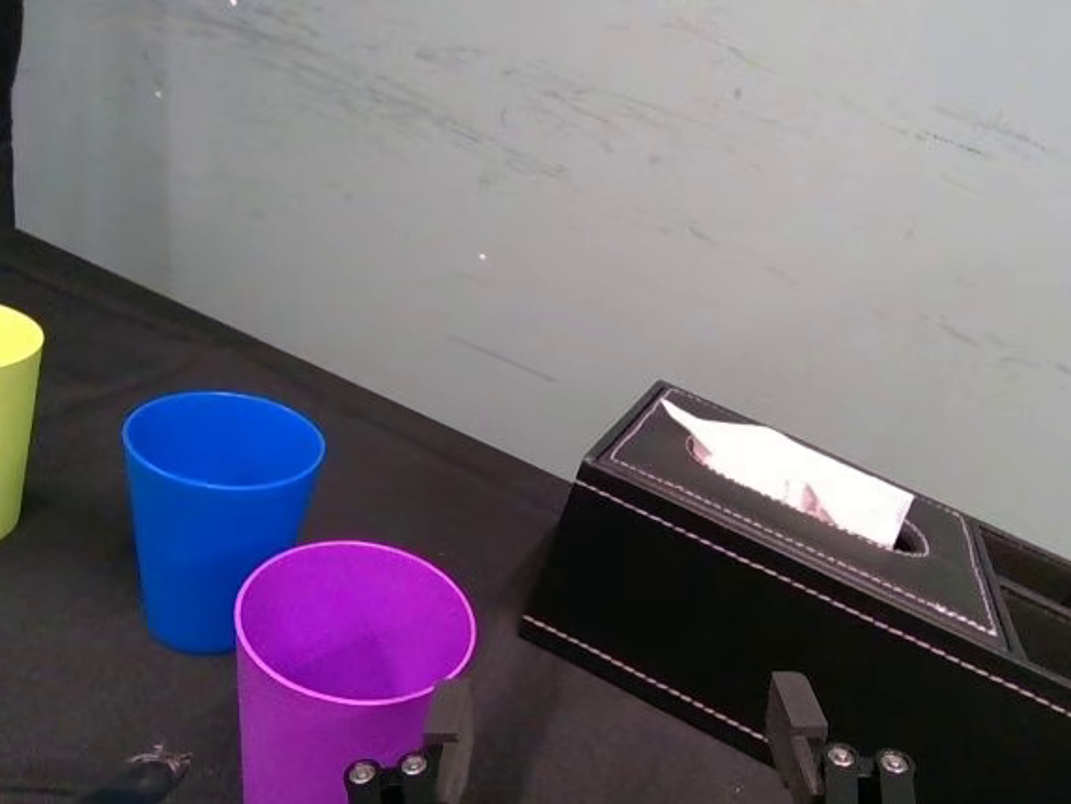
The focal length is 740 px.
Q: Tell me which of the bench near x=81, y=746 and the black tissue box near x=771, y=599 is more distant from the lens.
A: That would be the black tissue box.
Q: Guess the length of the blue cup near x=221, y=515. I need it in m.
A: Estimated 0.10 meters.
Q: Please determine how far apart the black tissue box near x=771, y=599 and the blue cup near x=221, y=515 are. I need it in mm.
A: 197 millimeters or so.
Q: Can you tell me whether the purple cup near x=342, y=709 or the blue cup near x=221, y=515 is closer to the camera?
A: It looks like the purple cup is nearer.
